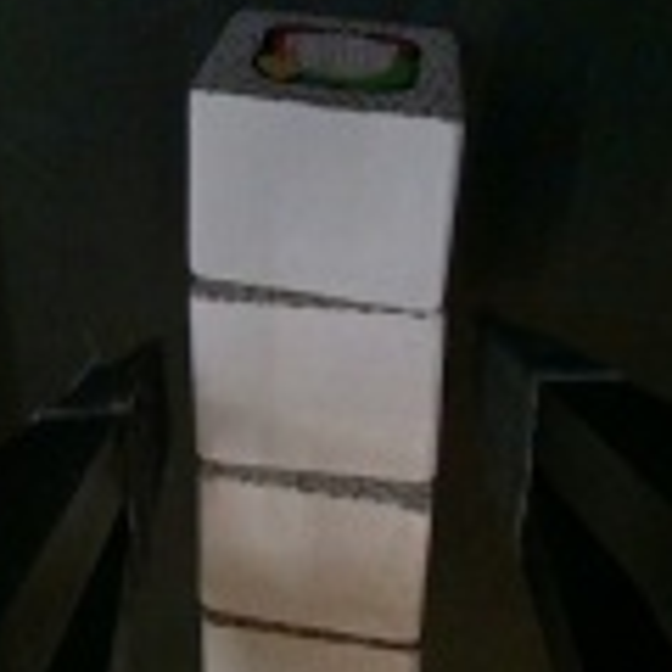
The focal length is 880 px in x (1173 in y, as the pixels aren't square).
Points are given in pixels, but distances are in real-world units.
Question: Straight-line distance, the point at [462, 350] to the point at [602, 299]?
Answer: 0.026 meters

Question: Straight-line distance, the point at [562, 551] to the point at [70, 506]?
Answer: 0.067 meters

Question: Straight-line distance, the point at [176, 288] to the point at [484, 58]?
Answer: 0.065 meters

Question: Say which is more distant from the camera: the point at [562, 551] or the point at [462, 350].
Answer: the point at [462, 350]

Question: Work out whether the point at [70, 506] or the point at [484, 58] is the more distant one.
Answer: the point at [484, 58]

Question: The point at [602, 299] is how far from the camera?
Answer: 0.160 meters

